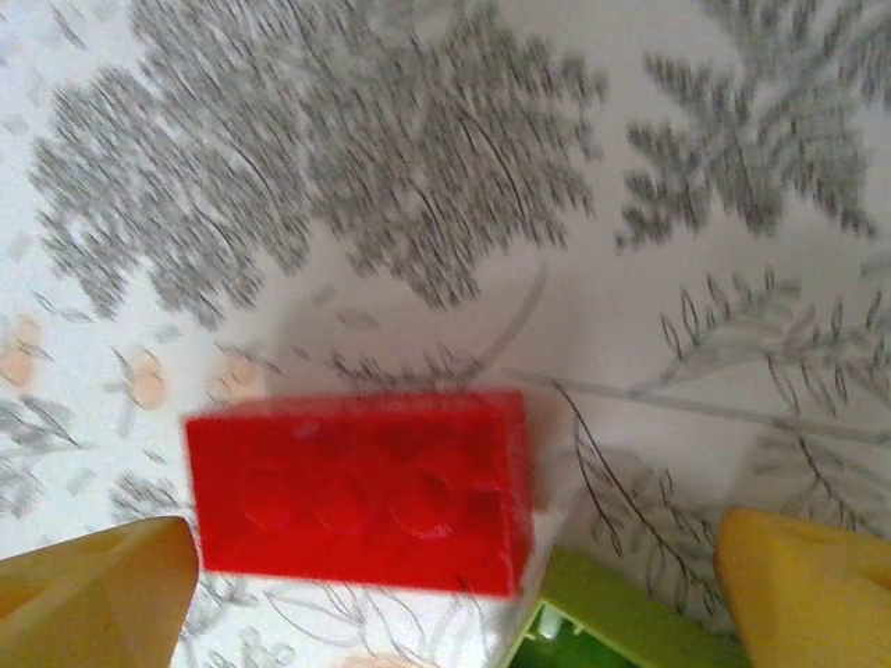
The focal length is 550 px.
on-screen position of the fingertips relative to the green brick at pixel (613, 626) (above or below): above
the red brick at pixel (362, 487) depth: 3.7 inches
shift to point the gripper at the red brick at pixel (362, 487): left 0.6 inches / up 0.3 inches
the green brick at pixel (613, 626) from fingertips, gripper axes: right 1.0 inches / down 0.4 inches / back 0.4 inches
